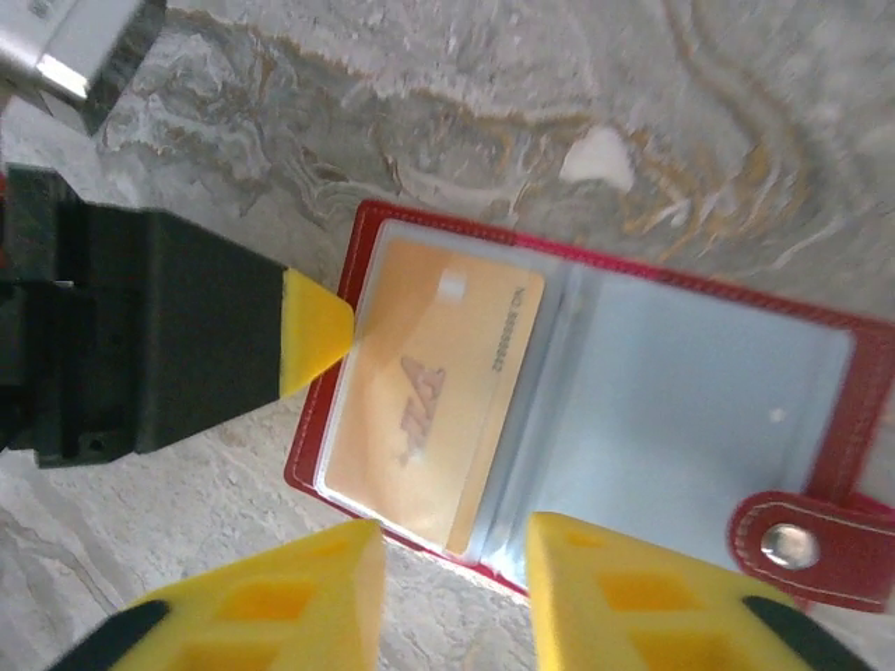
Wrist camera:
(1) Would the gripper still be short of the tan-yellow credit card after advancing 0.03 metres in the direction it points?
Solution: Yes.
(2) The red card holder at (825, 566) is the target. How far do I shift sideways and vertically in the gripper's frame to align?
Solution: It's 0.083 metres right and 0.026 metres down in the gripper's frame.
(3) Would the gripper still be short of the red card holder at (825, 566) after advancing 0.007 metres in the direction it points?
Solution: Yes.
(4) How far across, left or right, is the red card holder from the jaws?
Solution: Roughly 0.083 metres right for the red card holder.
